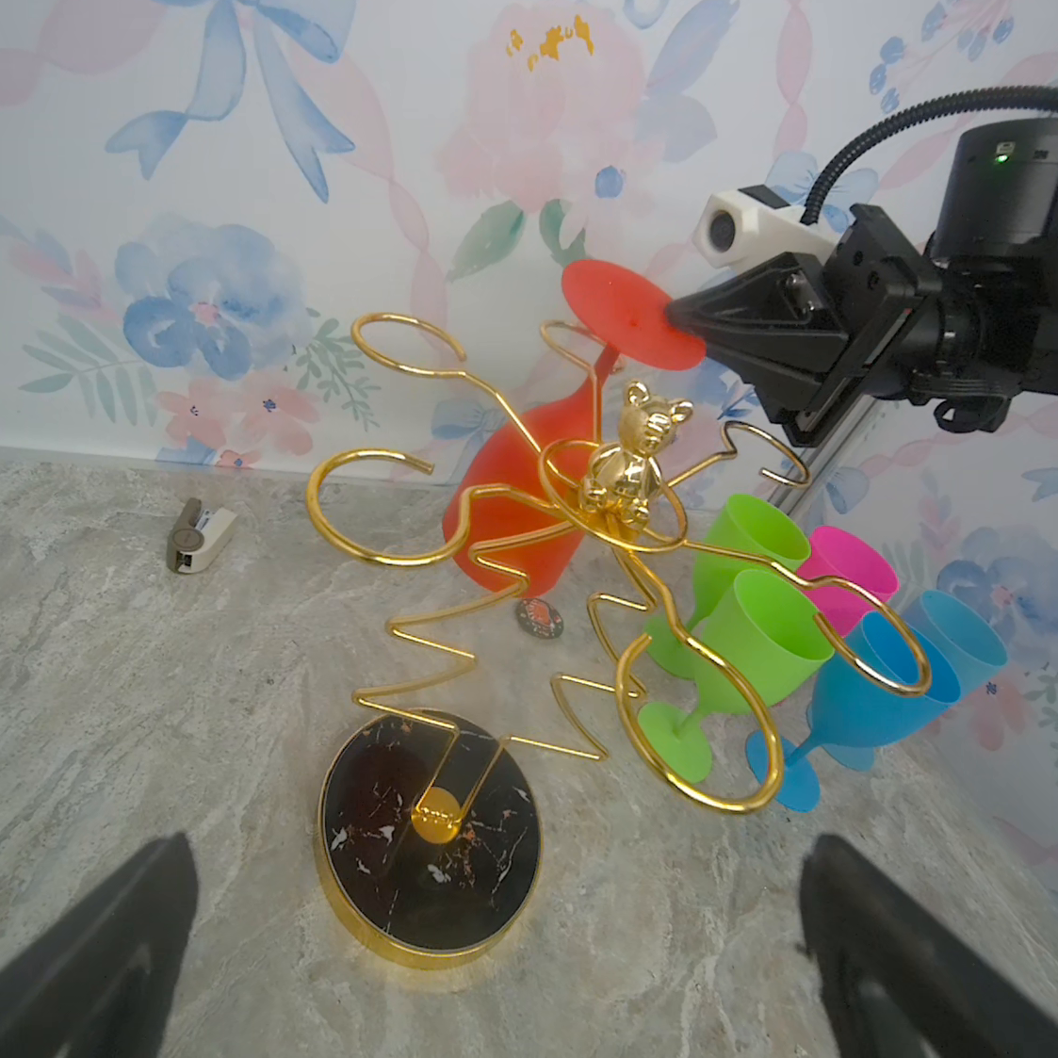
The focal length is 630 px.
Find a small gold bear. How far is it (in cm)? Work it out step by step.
Location: (620, 486)
Edges: (607, 515), (658, 399)
Size in the image = sqrt((658 - 607)^2 + (515 - 399)^2) = 127 px
True size ≈ 4.7 cm
Distance from the camera = focal length * true size / size in the image = 630 * 4.7 / 127 = 23.3 cm
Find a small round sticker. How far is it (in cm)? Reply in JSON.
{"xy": [539, 620], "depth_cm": 61.5}
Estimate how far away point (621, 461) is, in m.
0.252
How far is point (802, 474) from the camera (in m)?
0.939
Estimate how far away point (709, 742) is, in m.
0.588
